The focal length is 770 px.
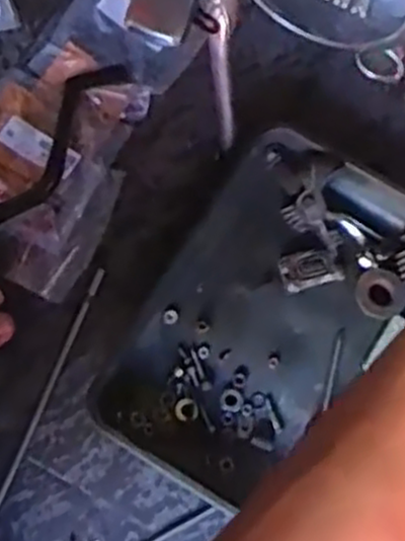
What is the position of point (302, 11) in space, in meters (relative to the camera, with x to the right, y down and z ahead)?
(0.058, -0.151, 0.445)

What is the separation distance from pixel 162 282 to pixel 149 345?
0.063 meters

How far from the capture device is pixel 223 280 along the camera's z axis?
771 millimetres

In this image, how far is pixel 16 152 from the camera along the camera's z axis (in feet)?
2.584

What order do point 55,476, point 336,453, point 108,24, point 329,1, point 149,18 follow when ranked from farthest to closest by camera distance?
point 108,24 → point 55,476 → point 149,18 → point 329,1 → point 336,453

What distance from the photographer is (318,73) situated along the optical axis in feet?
2.755

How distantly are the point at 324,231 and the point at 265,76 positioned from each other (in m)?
0.193

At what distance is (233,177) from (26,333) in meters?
0.256

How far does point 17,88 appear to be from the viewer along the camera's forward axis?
31.85 inches

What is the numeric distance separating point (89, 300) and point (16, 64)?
0.901ft

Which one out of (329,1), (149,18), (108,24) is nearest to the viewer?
(329,1)

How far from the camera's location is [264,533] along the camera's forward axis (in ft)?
1.008

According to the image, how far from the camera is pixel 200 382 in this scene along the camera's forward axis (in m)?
0.742

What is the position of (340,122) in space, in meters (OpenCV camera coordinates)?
(0.150, -0.162, 0.834)

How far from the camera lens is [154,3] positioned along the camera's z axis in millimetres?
501

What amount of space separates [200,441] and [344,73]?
435mm

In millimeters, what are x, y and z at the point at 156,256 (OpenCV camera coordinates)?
(-46, -14, 757)

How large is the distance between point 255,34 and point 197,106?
4.35 inches

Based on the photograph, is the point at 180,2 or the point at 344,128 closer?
the point at 180,2

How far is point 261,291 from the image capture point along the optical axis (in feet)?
2.527

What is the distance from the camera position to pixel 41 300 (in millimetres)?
757

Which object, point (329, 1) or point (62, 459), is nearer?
point (329, 1)
